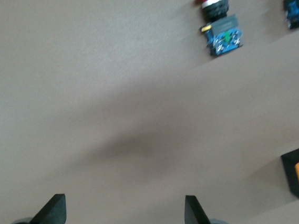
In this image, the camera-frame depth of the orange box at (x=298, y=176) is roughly 29.8 centimetres.
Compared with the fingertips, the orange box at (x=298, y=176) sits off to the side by 24.5 centimetres to the right.
